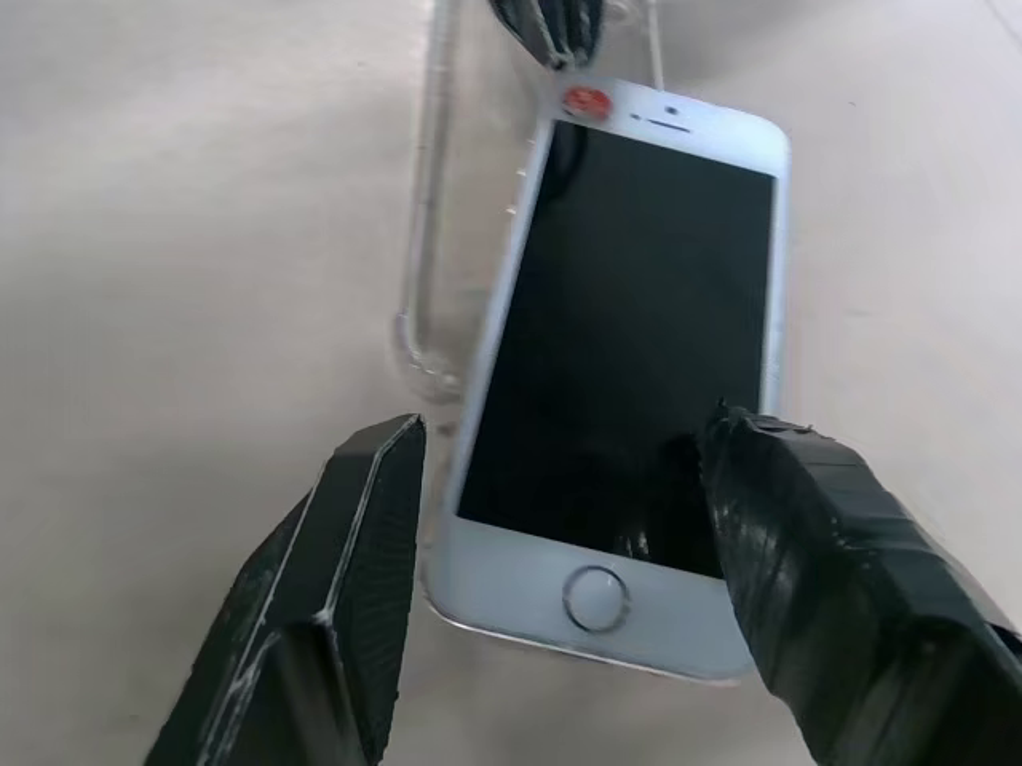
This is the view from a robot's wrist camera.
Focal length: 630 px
The true width of the white smartphone is 6 cm.
From the lens, the white smartphone is about 13 cm away.
